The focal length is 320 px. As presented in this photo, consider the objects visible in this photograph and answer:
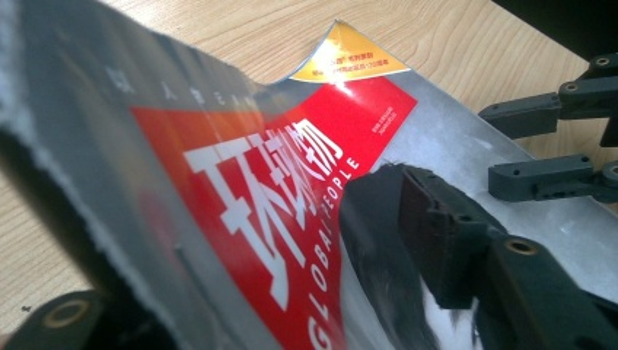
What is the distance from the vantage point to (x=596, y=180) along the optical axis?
0.458ft

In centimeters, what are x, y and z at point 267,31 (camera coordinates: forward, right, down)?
(19.5, -2.6, -8.9)

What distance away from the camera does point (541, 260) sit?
0.06 metres

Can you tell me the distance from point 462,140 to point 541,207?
54 millimetres

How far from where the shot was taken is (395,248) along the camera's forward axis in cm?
12.4

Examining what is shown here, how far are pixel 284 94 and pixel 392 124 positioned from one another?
62 mm

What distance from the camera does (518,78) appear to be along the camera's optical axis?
24.0 centimetres

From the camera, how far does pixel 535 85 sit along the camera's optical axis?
0.787 ft

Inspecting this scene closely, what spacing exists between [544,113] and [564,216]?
2.23 inches

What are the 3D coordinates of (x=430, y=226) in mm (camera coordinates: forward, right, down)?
(81, 31, 13)

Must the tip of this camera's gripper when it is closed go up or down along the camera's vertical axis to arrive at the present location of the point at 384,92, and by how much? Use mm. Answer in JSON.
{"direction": "up", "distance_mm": 54}

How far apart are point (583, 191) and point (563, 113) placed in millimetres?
49

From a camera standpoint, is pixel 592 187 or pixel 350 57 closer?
pixel 592 187

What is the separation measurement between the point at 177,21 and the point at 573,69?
313mm

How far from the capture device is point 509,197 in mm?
156

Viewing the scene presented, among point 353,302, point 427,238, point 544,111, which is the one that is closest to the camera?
point 427,238

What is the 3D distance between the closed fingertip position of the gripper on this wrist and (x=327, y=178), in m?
0.02

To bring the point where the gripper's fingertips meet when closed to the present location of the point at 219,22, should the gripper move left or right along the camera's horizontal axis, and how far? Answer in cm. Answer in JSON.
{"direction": "left", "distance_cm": 6.4}

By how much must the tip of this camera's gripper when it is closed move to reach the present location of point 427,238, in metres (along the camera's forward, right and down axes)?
(-0.031, 0.021, 0.009)

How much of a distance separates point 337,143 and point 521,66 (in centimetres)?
19.3

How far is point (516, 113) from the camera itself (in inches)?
6.59

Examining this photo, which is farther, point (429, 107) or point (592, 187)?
point (429, 107)

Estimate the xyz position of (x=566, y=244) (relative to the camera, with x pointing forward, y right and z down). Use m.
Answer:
(0.161, 0.132, 0.036)

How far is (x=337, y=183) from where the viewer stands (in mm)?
138

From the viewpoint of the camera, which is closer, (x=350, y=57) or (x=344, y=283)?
(x=344, y=283)

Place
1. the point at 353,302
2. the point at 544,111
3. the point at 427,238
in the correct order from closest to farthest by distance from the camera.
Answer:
the point at 427,238 → the point at 353,302 → the point at 544,111

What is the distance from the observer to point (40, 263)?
10.9 cm
